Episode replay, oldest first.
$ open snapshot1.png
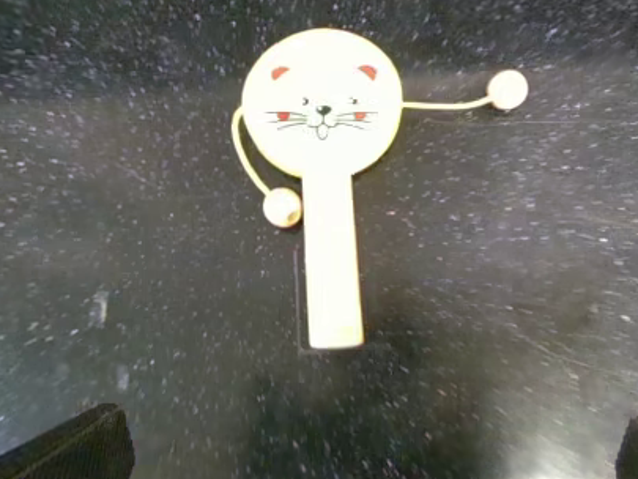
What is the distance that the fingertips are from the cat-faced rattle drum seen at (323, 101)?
Approximately 99 mm.
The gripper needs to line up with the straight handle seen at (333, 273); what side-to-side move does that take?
Looks like 13 mm to the left.
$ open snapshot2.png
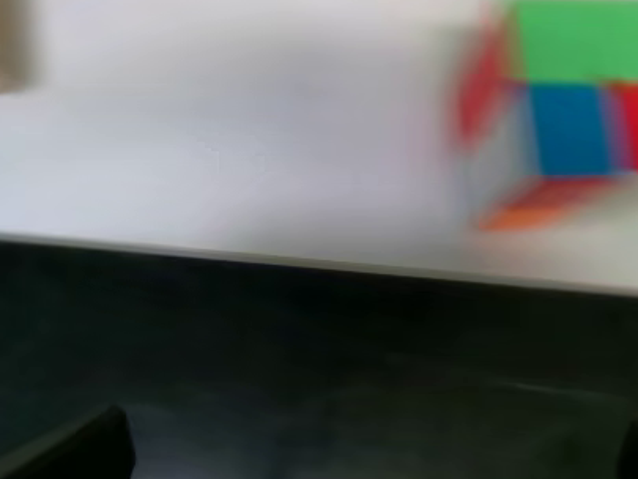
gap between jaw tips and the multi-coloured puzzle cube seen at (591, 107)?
94 mm, roughly.
